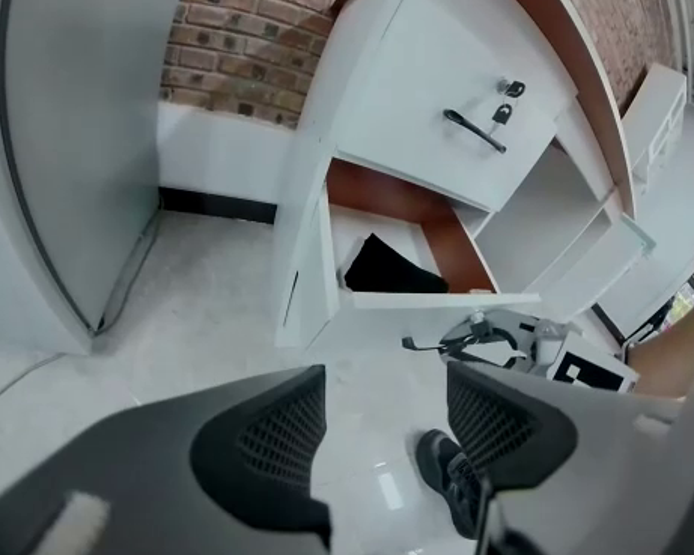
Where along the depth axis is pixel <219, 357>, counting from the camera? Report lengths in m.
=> approx. 0.498 m
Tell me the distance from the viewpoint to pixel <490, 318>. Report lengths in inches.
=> approx. 8.3 in
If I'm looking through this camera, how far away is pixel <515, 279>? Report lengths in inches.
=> approx. 29.8 in
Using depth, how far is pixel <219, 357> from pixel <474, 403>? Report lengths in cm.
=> approx. 56.5 cm
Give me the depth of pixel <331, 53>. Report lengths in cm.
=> approx. 30.9 cm
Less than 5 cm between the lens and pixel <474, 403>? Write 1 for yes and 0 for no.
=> 0
